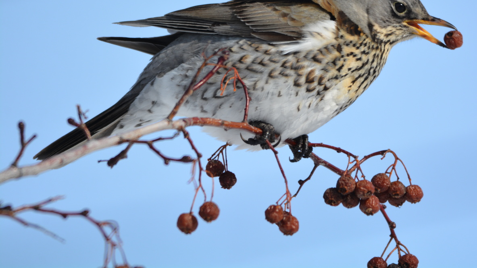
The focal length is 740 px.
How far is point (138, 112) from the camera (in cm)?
41.9
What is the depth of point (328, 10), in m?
0.422
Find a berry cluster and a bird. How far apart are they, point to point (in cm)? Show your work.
Berry cluster: at (371, 193), depth ≈ 34.2 cm
Bird: at (268, 57), depth ≈ 40.0 cm
Offset across the image ≈ 8.1 cm
Depth offset = 40.0 - 34.2 = 5.8 cm
Distance = √(offset across the image² + depth offset²) = √(8.1² + 5.8²) = 10.0 cm
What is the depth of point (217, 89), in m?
0.395
